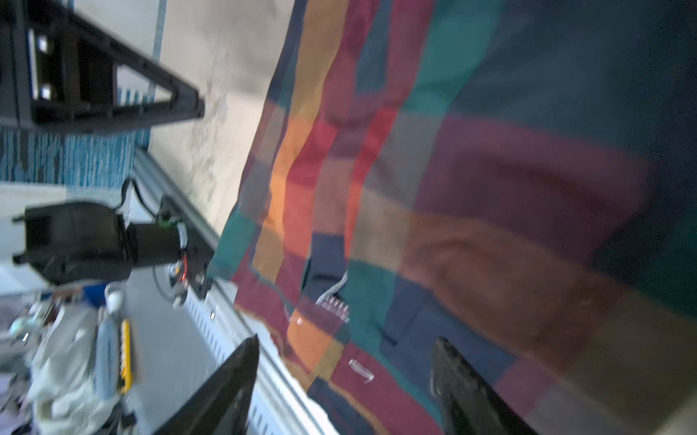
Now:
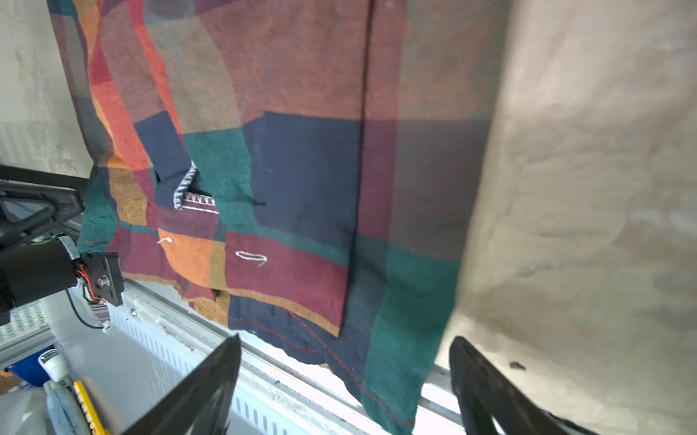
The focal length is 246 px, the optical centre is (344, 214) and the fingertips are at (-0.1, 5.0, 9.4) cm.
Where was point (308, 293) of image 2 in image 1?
[397, 425]
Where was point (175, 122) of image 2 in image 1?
[346, 247]
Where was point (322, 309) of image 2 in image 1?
out of view
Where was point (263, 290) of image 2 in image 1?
[359, 399]
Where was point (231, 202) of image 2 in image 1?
[365, 323]
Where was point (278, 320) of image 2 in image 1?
[356, 423]
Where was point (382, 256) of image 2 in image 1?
out of view
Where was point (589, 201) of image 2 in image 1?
out of view
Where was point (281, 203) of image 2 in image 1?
[412, 356]
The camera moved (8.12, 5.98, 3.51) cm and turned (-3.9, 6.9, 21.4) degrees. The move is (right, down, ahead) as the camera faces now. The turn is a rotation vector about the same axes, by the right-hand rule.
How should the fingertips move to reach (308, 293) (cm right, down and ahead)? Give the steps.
In image 1: (397, 425)
Lens distortion: small
With the camera's turn undone = (397, 425) rotated by (3.9, -6.9, -21.4) degrees = (429, 366)
Disparity in x = 429 - 308 = 121 px
Pixels from centre = 429 - 344 = 85 px
Depth = (focal length × move right - pixels from centre × move ahead) / disparity = (246 × 8.12 - 85 × 3.51) / 121 = (1997.52 - 298.35) / 121 = 1699.17 / 121 = 14.0 cm
Right of the camera ≈ -2.1 cm
Down from the camera ≈ 4.2 cm
Offset = (right, down, depth) - fingertips = (-2.1, 4.2, 14.0) - (-0.1, 5.0, 9.4) = (-2.0, -0.8, 4.6) cm
Between the fingers? no
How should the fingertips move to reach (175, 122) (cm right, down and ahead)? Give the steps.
In image 1: (346, 247)
Lens distortion: small
With the camera's turn undone = (346, 247) rotated by (3.9, -6.9, -21.4) degrees = (326, 233)
Disparity in x = 326 - 175 = 151 px
Pixels from centre = 326 - 344 = -18 px
Depth = (focal length × move right - pixels from centre × move ahead) / disparity = (246 × 8.12 - (-18) × 3.51) / 151 = (1997.52 - (-63.18)) / 151 = 2060.7 / 151 = 13.6 cm
Right of the camera ≈ -9.4 cm
Down from the camera ≈ -4.8 cm
Offset = (right, down, depth) - fingertips = (-9.4, -4.8, 13.6) - (-0.1, 5.0, 9.4) = (-9.3, -9.8, 4.2) cm
Between the fingers? no
